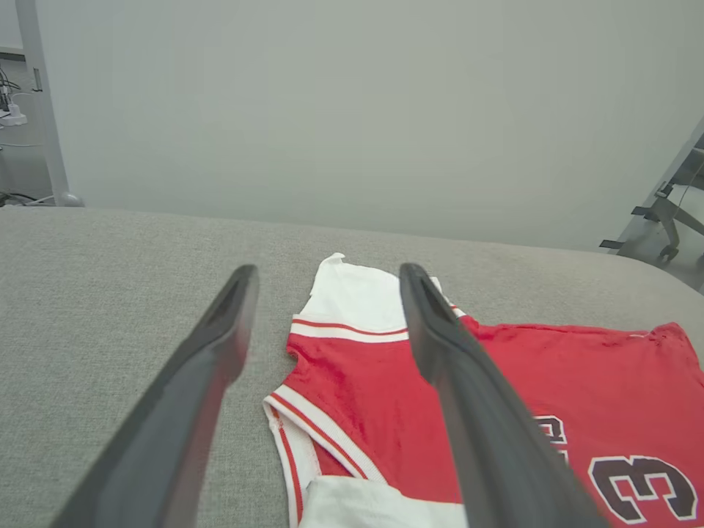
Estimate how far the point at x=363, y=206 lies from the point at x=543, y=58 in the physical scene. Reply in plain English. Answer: Around 39.0 cm, point to point.
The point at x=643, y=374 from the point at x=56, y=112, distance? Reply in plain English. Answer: They're about 85.8 cm apart.
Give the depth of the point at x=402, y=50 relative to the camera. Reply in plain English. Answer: The point at x=402, y=50 sits about 55.8 cm away.
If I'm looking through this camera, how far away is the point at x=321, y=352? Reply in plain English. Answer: Its depth is about 27.5 cm.
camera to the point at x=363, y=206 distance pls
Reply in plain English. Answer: 72.2 cm or so.
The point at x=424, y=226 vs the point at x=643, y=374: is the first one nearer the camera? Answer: No.
